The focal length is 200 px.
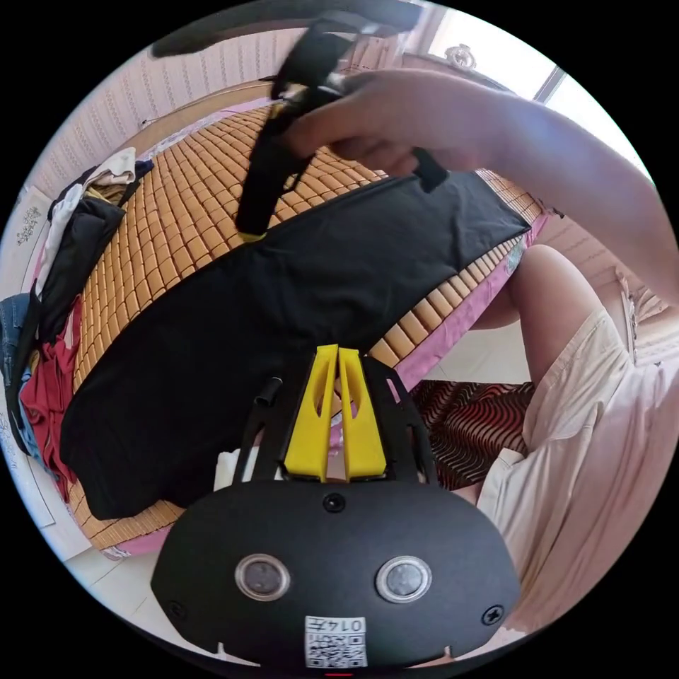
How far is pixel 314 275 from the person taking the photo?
0.182m

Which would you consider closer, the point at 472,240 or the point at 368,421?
the point at 368,421

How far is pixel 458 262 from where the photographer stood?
216 millimetres

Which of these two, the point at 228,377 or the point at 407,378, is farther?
the point at 407,378

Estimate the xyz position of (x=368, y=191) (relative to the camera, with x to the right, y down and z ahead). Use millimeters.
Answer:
(37, -209, 217)

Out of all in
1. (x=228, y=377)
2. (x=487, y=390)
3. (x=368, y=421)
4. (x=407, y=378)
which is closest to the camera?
(x=368, y=421)

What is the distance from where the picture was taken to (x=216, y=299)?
16.4 cm

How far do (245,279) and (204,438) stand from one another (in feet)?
0.501

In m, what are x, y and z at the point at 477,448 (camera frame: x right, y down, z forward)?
(0.224, 0.167, 0.257)

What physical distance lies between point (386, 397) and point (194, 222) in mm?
306

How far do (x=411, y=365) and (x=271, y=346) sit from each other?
0.143 m

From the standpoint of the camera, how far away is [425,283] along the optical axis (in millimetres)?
203

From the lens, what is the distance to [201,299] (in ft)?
0.533

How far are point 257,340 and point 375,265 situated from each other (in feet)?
0.450

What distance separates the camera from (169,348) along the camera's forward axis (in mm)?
148

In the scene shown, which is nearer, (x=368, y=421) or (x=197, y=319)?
(x=368, y=421)

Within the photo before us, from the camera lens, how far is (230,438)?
0.144 m

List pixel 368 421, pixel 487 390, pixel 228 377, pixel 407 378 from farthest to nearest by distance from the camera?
pixel 487 390 → pixel 407 378 → pixel 228 377 → pixel 368 421

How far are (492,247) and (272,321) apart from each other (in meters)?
0.336

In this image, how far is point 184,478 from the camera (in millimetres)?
134

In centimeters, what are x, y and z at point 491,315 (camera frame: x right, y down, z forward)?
(37.2, -7.8, 40.5)

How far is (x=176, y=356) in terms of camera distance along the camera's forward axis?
0.148 m
